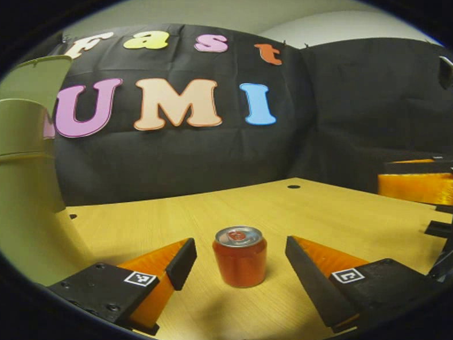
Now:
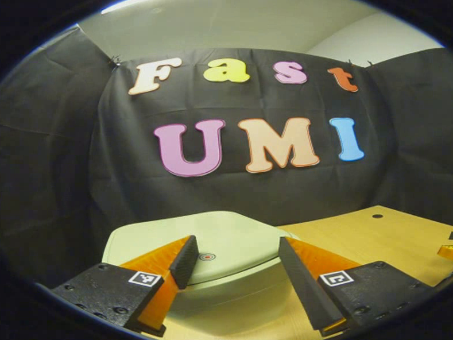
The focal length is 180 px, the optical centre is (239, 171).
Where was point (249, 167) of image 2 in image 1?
[138, 125]
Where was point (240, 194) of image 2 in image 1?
[128, 156]
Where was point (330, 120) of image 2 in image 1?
[241, 85]
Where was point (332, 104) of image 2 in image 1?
[247, 71]
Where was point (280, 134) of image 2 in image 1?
[179, 93]
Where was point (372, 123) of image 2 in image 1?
[290, 92]
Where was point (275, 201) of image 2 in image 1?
[167, 166]
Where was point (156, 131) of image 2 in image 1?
[59, 93]
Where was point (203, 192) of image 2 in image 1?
[90, 154]
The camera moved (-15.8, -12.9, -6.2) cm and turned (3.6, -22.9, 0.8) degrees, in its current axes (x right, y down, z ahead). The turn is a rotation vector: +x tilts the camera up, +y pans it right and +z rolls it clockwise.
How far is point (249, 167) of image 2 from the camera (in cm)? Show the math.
Match in image 1: (138, 125)
Lens distortion: too large to triangulate
Depth ≈ 75.2 cm
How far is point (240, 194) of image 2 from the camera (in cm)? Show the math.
Match in image 1: (128, 156)
Lens distortion: too large to triangulate
Depth ≈ 76.0 cm
